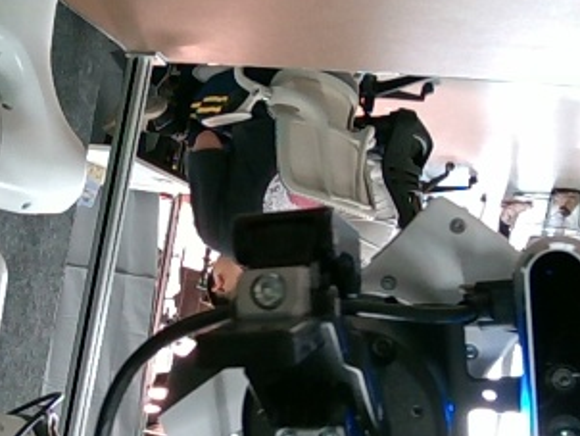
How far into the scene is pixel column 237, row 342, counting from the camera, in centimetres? 23.6
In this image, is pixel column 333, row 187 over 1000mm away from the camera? Yes.
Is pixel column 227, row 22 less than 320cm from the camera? Yes.
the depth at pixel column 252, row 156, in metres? 2.276
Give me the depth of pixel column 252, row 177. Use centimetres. 226.3
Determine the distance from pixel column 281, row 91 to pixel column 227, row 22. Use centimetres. 105.3
